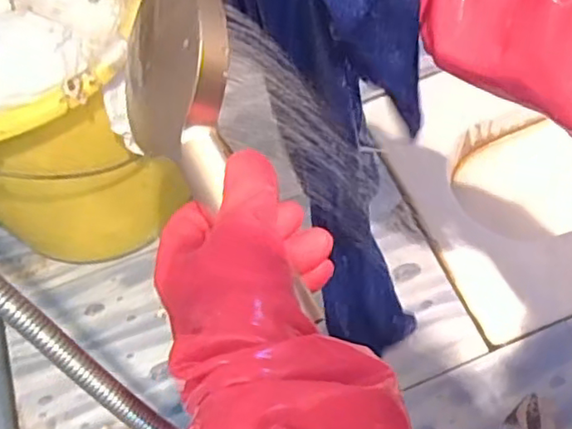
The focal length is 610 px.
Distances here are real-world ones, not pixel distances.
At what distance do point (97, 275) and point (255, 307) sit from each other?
0.564 meters

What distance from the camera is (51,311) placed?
0.794 meters

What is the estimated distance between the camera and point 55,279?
0.817 m

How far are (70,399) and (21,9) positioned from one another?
402mm

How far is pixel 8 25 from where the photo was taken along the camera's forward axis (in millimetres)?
643

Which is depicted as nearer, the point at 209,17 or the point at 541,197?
the point at 209,17

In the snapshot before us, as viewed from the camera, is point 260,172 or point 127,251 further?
point 127,251

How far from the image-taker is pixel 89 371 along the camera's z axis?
31.3 centimetres

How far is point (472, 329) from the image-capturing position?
0.657 meters

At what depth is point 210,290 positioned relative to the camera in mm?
291

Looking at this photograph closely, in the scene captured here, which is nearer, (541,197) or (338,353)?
(338,353)

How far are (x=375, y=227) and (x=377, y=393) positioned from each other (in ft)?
1.675

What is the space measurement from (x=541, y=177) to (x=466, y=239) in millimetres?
154

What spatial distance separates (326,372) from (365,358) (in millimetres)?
28

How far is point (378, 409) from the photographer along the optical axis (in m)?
0.270

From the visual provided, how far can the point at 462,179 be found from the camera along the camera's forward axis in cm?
87.7

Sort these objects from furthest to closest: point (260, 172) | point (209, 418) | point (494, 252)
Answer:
point (494, 252) → point (260, 172) → point (209, 418)

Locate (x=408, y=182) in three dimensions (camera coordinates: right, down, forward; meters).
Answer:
(0.157, -0.039, 0.771)

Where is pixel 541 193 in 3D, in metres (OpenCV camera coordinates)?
(0.345, -0.028, 0.789)

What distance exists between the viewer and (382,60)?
42.1 centimetres

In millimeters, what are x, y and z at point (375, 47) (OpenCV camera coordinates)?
(61, -106, 411)

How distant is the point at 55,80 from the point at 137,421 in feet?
1.237

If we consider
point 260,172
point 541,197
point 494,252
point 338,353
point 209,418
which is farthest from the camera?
point 541,197
